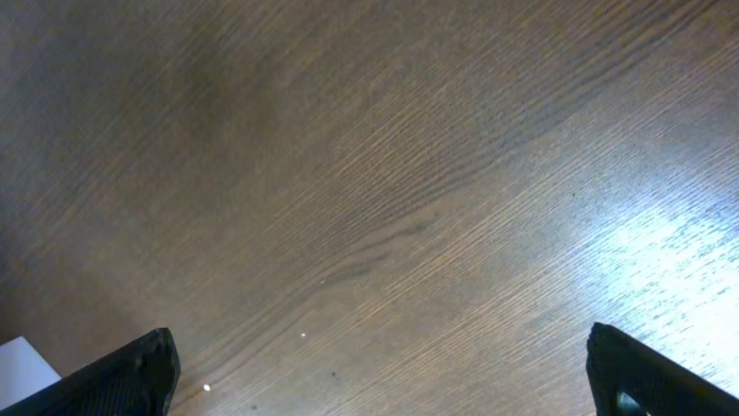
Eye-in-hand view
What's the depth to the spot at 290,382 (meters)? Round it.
approx. 0.31 meters
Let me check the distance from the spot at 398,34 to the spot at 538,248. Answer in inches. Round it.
approx. 7 inches
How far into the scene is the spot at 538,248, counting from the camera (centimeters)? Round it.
approx. 27 centimeters
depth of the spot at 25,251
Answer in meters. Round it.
approx. 0.32 meters
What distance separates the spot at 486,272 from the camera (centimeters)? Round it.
approx. 27 centimeters
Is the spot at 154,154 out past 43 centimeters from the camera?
nope
